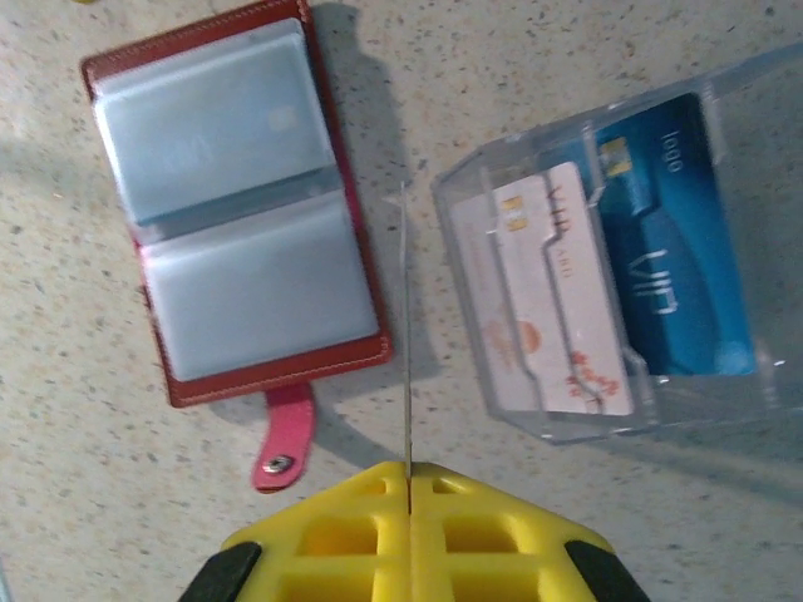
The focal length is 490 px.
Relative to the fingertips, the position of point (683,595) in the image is lower.
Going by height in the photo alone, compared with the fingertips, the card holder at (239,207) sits higher.
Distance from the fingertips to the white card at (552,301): 100 millimeters.
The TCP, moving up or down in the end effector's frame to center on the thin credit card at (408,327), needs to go 30 millimeters down.
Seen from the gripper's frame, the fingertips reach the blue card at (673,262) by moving 83 millimeters right, 17 millimeters up and 75 millimeters forward.
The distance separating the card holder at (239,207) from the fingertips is 154 millimeters.
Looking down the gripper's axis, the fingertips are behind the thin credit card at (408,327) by 117 millimeters.
